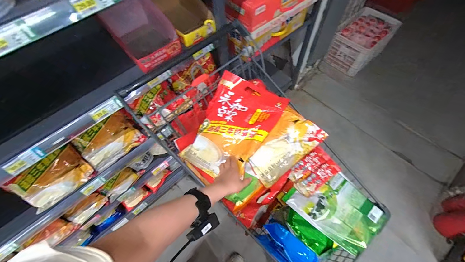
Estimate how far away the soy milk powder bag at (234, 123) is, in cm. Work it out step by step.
Opposite edges: (259, 83), (207, 174)
Physical size ≈ 36.5 cm
Apparent size = sqrt((259 - 207)^2 + (174 - 83)^2) = 105 px
Focal length ≈ 200 px
Depth = focal length * physical size / apparent size = 200 * 36.5 / 105 = 69.5 cm
